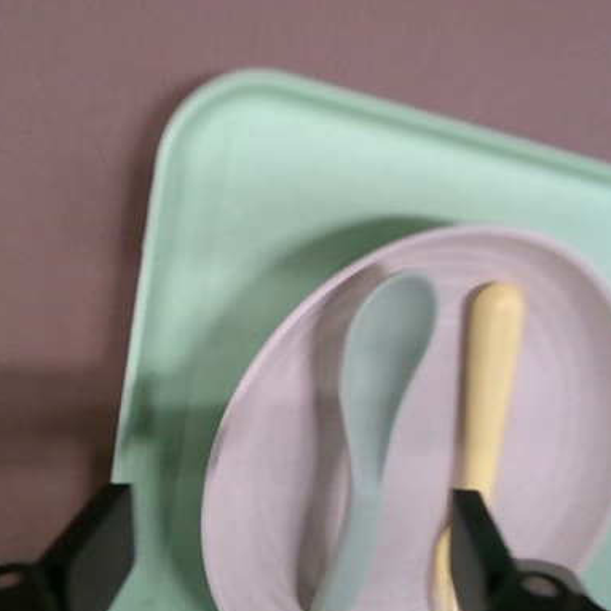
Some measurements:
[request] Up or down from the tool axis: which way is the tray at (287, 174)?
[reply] up
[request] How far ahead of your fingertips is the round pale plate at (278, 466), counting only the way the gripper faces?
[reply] 6.3 centimeters
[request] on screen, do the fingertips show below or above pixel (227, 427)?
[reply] below
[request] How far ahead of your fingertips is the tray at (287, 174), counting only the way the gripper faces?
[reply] 5.7 centimeters
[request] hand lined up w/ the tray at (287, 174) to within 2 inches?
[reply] no
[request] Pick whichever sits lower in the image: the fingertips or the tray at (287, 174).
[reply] the fingertips
